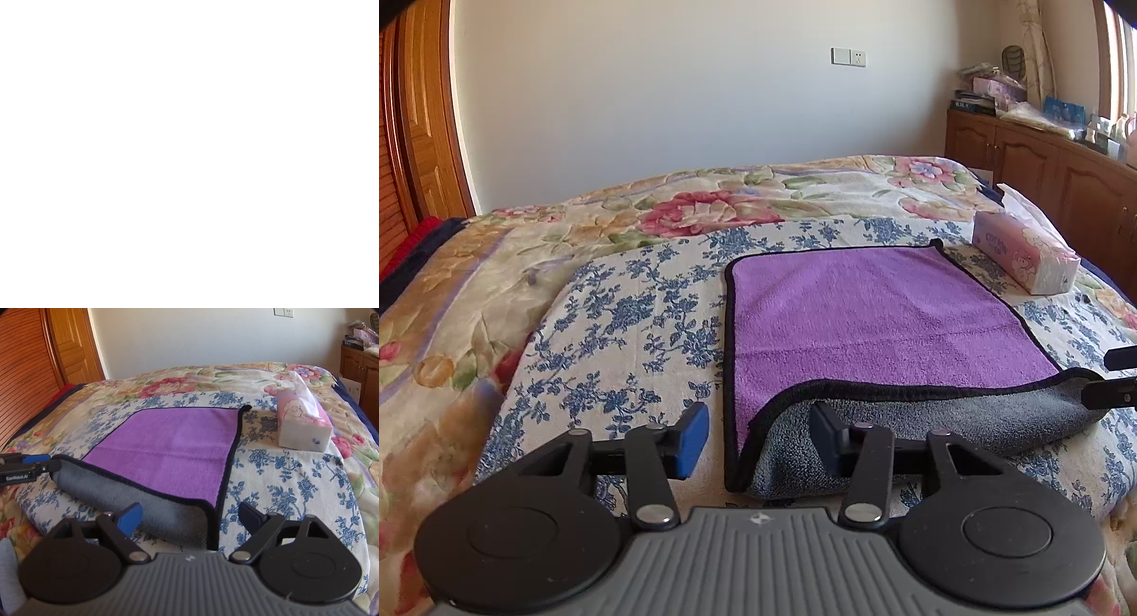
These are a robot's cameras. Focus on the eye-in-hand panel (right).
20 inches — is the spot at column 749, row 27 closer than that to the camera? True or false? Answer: False.
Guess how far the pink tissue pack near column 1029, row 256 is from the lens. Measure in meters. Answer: 0.331 meters.
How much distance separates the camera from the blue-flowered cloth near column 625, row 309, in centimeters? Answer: 34.7 centimeters.
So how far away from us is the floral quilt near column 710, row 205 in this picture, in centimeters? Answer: 67.5 centimeters.
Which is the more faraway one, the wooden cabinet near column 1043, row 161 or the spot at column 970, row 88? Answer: The spot at column 970, row 88.
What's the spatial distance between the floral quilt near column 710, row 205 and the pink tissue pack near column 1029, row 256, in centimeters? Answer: 57.0 centimeters.
